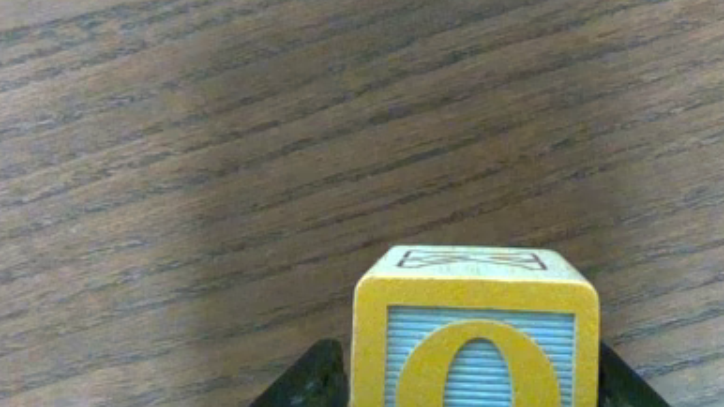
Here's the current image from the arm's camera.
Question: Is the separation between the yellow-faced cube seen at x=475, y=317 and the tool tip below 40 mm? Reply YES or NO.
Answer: YES

